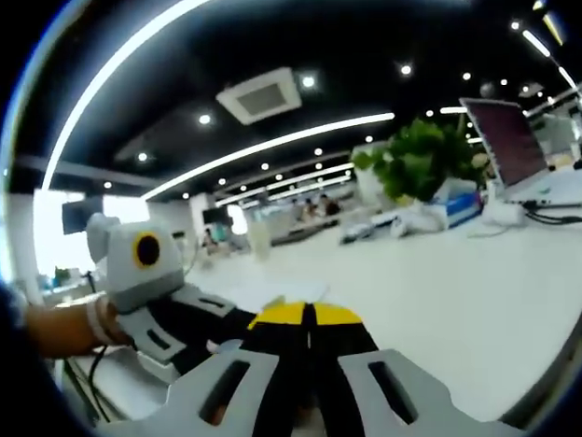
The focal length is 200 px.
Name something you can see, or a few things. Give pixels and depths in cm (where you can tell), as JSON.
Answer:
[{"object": "white table", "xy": [443, 303], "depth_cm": 12.0}, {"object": "monitor", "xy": [508, 135]}]

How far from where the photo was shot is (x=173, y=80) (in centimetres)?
176.5

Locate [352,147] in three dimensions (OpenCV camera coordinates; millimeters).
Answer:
(1870, -2208, 5659)

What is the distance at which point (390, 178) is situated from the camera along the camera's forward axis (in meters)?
0.44

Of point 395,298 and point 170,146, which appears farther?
point 170,146

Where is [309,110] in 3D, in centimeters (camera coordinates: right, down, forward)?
(32.9, -209.7, 345.8)

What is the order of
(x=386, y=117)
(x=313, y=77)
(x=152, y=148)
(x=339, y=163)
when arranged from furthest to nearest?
(x=339, y=163) → (x=386, y=117) → (x=152, y=148) → (x=313, y=77)

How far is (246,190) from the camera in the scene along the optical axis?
5.79 metres

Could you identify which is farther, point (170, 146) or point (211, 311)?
point (170, 146)

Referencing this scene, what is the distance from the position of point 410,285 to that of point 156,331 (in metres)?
0.24

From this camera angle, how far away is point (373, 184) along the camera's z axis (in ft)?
15.18

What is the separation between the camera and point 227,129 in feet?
11.24

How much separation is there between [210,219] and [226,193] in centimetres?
177.0

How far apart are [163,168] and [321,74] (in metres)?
4.09

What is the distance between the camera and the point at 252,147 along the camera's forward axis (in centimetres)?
429.8

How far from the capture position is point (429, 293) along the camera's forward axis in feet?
0.48

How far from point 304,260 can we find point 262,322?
1.356ft

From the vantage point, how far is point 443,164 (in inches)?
13.09
